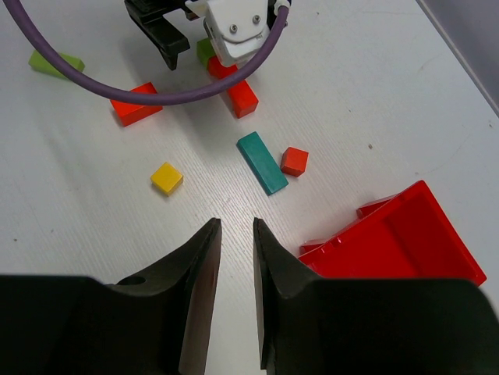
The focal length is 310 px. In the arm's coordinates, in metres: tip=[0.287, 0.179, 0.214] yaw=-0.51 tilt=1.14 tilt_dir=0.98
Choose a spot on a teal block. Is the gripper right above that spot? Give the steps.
Teal block: pixel (252, 148)
Where the gripper would land: (211, 250)
Error right in the image: about 0.042 m
Error up in the image: about 0.119 m
Image right, in the arm's axes = (cos(yaw), sin(yaw)) = (cos(-0.51), sin(-0.51)) = (0.873, -0.488)
Image up, in the arm's axes = (-sin(yaw), cos(yaw)) = (0.488, 0.873)
Move = error right * image right + error up * image up = 0.042 * (0.873, -0.488) + 0.119 * (0.488, 0.873) = (0.095, 0.083) m
Target = tip + move = (0.287, 0.179) + (0.095, 0.083) = (0.382, 0.262) m
Length of the move = sqrt(0.095^2 + 0.083^2) = 0.126 m
Lined up (within 0.02 m)? 0.126 >= 0.02, so no
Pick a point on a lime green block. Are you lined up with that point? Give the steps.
Lime green block: pixel (205, 50)
Where the gripper would land: (211, 250)
Error right in the image: about -0.018 m
Error up in the image: about 0.232 m
Image right, in the arm's axes = (cos(yaw), sin(yaw)) = (cos(-0.51), sin(-0.51)) = (0.873, -0.488)
Image up, in the arm's axes = (-sin(yaw), cos(yaw)) = (0.488, 0.873)
Move = error right * image right + error up * image up = -0.018 * (0.873, -0.488) + 0.232 * (0.488, 0.873) = (0.098, 0.211) m
Target = tip + move = (0.287, 0.179) + (0.098, 0.211) = (0.385, 0.390) m
Length of the move = sqrt(0.098^2 + 0.211^2) = 0.233 m
Lined up (within 0.02 m)? 0.233 >= 0.02, so no
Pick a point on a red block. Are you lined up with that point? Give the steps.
Red block: pixel (129, 113)
Where the gripper would land: (211, 250)
Error right in the image: about -0.098 m
Error up in the image: about 0.144 m
Image right, in the arm's axes = (cos(yaw), sin(yaw)) = (cos(-0.51), sin(-0.51)) = (0.873, -0.488)
Image up, in the arm's axes = (-sin(yaw), cos(yaw)) = (0.488, 0.873)
Move = error right * image right + error up * image up = -0.098 * (0.873, -0.488) + 0.144 * (0.488, 0.873) = (-0.015, 0.174) m
Target = tip + move = (0.287, 0.179) + (-0.015, 0.174) = (0.272, 0.353) m
Length of the move = sqrt((-0.015)^2 + 0.174^2) = 0.175 m
Lined up (within 0.02 m)? 0.175 >= 0.02, so no
